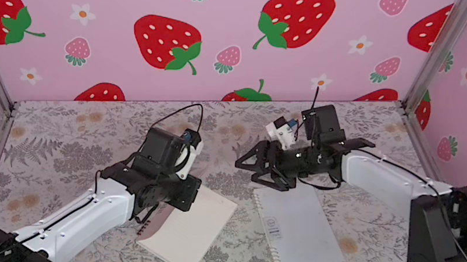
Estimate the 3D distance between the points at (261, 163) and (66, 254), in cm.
44.6
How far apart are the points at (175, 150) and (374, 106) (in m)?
0.778
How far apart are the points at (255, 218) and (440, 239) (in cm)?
51.0
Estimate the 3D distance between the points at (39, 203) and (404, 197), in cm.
80.3
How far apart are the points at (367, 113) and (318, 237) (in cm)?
45.1
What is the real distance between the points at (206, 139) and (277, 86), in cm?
27.0
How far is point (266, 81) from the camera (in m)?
1.216
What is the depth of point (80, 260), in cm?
93.1
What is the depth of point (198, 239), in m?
0.956
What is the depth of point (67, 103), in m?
1.238
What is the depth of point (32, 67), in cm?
117.7
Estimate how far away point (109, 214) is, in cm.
57.2
